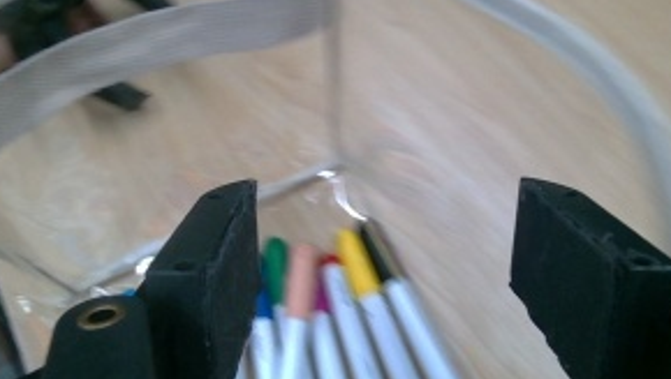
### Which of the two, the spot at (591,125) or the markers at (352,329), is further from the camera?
The more distant is the spot at (591,125).

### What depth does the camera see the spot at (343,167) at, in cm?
Maybe 36.3 cm.

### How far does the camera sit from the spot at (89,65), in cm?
22.1 cm.

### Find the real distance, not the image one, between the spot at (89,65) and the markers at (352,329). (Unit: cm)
About 19.6 cm.

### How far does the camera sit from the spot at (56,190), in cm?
36.2 cm, roughly.

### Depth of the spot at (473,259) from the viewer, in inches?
Looks like 13.0 in.

